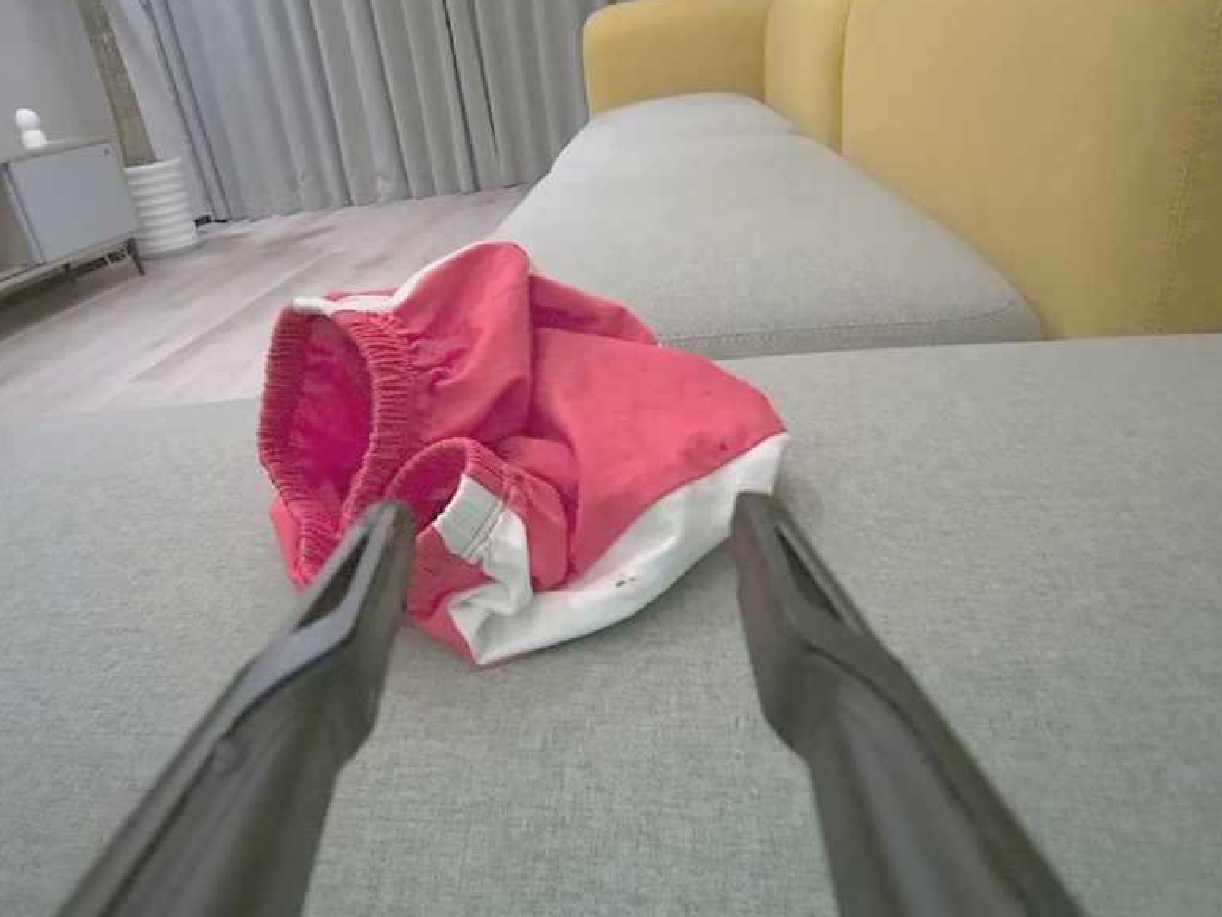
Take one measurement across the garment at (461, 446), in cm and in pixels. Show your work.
Physical size ≈ 16.9 cm
Edge pixels: (272, 337), (681, 573)
Apparent size = √((681 - 272)² + (573 - 337)²) = 472 px
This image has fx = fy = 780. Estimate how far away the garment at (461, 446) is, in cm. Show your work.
Depth = focal length × physical size / apparent size = 780 × 16.9 / 472 = 27.9 cm
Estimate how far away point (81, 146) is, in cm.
265.3
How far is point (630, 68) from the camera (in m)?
2.68
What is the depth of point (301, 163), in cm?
380.2
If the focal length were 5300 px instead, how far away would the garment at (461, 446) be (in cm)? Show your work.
Depth = focal length × physical size / apparent size = 5300 × 16.9 / 472 = 189.8 cm
